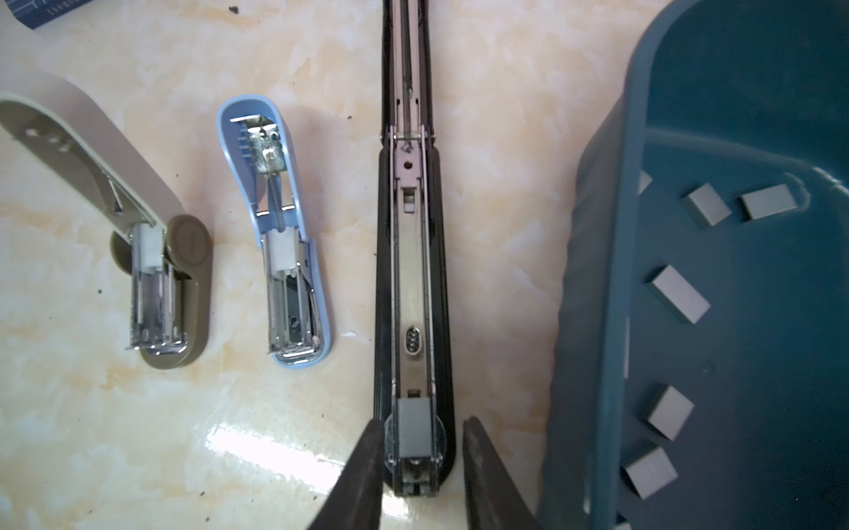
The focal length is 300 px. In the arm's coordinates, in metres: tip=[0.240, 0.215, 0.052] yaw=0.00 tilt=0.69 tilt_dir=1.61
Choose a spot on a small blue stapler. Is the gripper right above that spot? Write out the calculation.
Small blue stapler: pixel (280, 239)
Going straight down, the gripper lands at: (419, 425)
Offset right in the image ~ -0.065 m
Offset up in the image ~ 0.071 m
Image right, in the arm's axes = (cos(yaw), sin(yaw)) = (cos(0.00), sin(0.00)) = (1.000, 0.000)
Image up, in the arm's axes = (-sin(yaw), cos(yaw)) = (0.000, 1.000)
Move = offset right * image right + offset up * image up = -0.065 * (1.000, 0.000) + 0.071 * (0.000, 1.000) = (-0.065, 0.071) m
New position = tip + move = (0.240, 0.215) + (-0.065, 0.071) = (0.175, 0.286) m
Distance to move = sqrt((-0.065)**2 + 0.071**2) = 0.096 m
Lined up (within 0.02 m)? 0.096 >= 0.02, so no
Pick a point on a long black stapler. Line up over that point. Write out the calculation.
Long black stapler: pixel (414, 275)
Going straight down, the gripper lands at: (419, 425)
Offset right in the image ~ -0.002 m
Offset up in the image ~ 0.052 m
Image right, in the arm's axes = (cos(yaw), sin(yaw)) = (cos(0.00), sin(0.00)) = (1.000, 0.000)
Image up, in the arm's axes = (-sin(yaw), cos(yaw)) = (0.000, 1.000)
Move = offset right * image right + offset up * image up = -0.002 * (1.000, 0.000) + 0.052 * (0.000, 1.000) = (-0.002, 0.052) m
New position = tip + move = (0.240, 0.215) + (-0.002, 0.052) = (0.238, 0.267) m
Distance to move = sqrt((-0.002)**2 + 0.052**2) = 0.052 m
Lined up before moving (within 0.02 m)? 0.052 >= 0.02, so no
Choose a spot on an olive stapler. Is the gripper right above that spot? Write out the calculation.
Olive stapler: pixel (160, 256)
Going straight down, the gripper lands at: (419, 425)
Offset right in the image ~ -0.117 m
Offset up in the image ~ 0.063 m
Image right, in the arm's axes = (cos(yaw), sin(yaw)) = (cos(0.00), sin(0.00)) = (1.000, 0.000)
Image up, in the arm's axes = (-sin(yaw), cos(yaw)) = (0.000, 1.000)
Move = offset right * image right + offset up * image up = -0.117 * (1.000, 0.000) + 0.063 * (0.000, 1.000) = (-0.117, 0.063) m
New position = tip + move = (0.240, 0.215) + (-0.117, 0.063) = (0.123, 0.278) m
Distance to move = sqrt((-0.117)**2 + 0.063**2) = 0.133 m
Lined up (within 0.02 m)? 0.133 >= 0.02, so no
